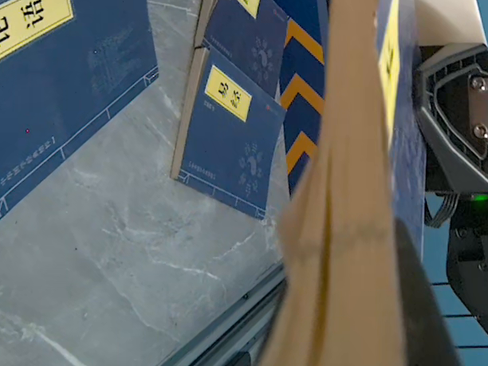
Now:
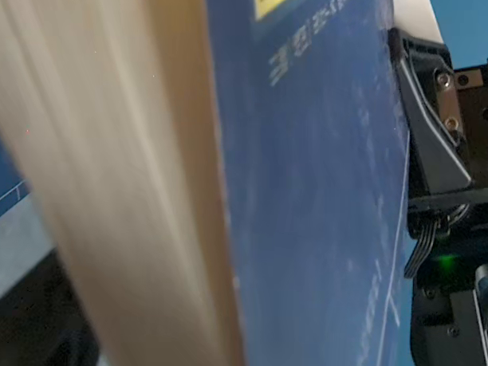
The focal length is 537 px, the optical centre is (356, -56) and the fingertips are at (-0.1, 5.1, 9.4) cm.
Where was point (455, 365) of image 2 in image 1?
[486, 293]
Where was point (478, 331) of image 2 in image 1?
out of view
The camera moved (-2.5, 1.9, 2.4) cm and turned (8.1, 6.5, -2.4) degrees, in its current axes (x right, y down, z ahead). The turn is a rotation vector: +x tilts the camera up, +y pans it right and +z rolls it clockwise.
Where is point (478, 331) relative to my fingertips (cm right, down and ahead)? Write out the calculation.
Match in image 1: out of view, so can't triangulate
Estimated depth ≈ 29.6 cm
Right of the camera ≈ 6.8 cm
Down from the camera ≈ 20.0 cm
From the fingertips = (right, down, depth) − fingertips = (6.8, 20.0, 29.6) − (-0.1, 5.1, 9.4) = (6.9, 14.9, 20.2) cm
Is that point where the fingertips would close? no
